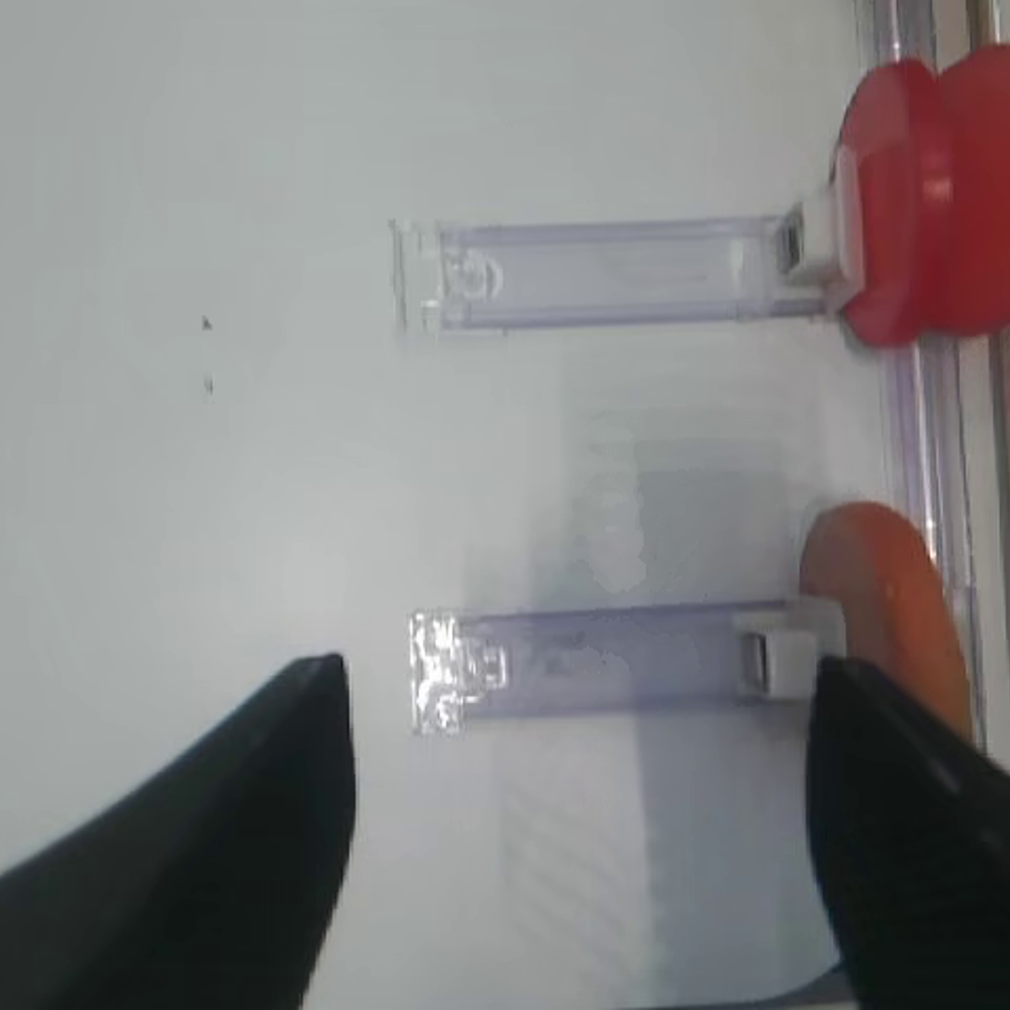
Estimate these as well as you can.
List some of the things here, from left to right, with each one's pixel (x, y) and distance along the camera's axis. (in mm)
- clear plastic rail: [655, 657]; 342 mm
- clear plastic rail: [806, 259]; 315 mm
- orange-brown toy food: [867, 558]; 270 mm

